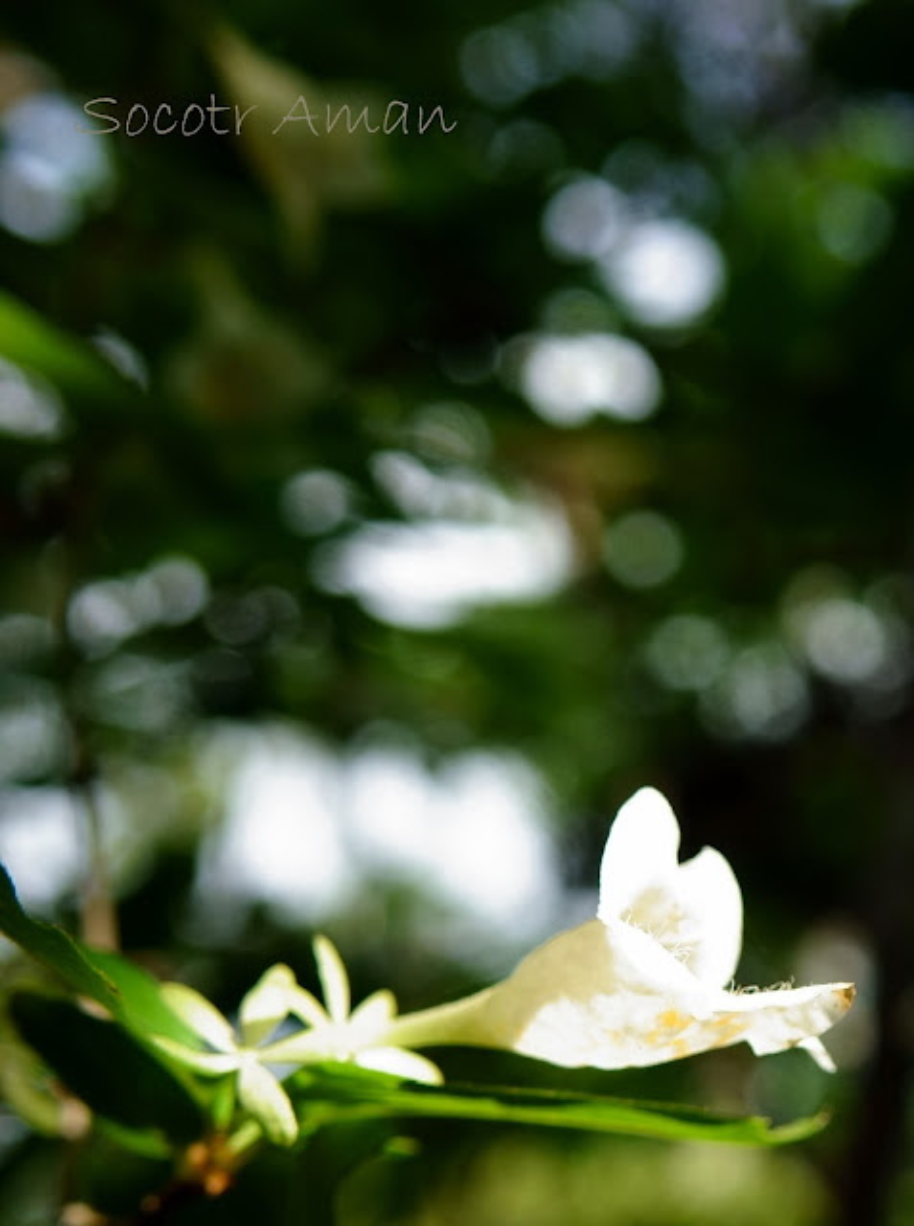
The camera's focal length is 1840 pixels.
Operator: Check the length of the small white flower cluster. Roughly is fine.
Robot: 4 centimetres
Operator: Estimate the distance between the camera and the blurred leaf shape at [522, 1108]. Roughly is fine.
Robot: 10 centimetres
